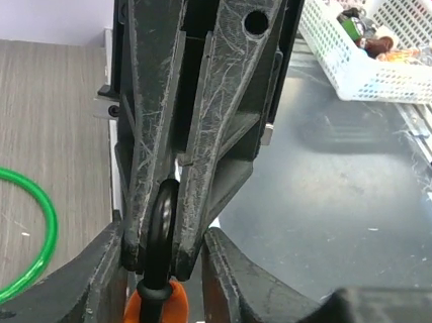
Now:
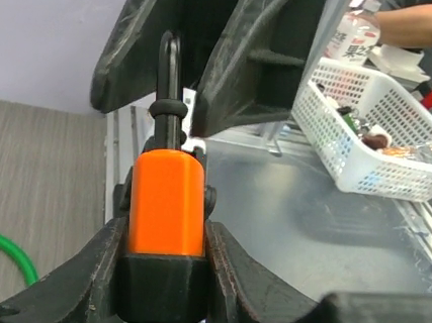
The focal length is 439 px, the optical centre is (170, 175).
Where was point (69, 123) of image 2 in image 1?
[69, 56]
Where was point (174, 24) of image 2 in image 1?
moved
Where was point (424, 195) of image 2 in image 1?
[427, 97]
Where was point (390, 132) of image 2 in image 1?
[397, 32]
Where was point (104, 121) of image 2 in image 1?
[103, 51]
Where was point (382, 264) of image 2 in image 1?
[379, 170]
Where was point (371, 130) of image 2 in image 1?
[377, 32]
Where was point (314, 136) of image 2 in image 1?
[315, 45]
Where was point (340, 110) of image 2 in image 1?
[345, 13]
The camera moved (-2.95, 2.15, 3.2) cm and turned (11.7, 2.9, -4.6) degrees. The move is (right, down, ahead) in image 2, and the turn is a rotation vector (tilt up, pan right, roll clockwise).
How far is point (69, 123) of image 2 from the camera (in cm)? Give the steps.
In image 1: (69, 56)
Lens distortion: small
Corrected for the turn = (69, 56) rotated by (-11.7, -2.9, 4.6) degrees = (55, 139)
Parallax in y = 139 - 123 = 16 px
Pixels from centre = 139 - 175 = -36 px
Depth = (focal length * move down - pixels from centre * move ahead) / parallax = (439 * 2.15 - (-36) * 3.2) / 16 = (943.85 - (-115.2)) / 16 = 1059.05 / 16 = 66.2 cm
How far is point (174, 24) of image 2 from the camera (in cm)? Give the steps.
In image 1: it moved, so can't triangulate
Depth ~ 18.2 cm
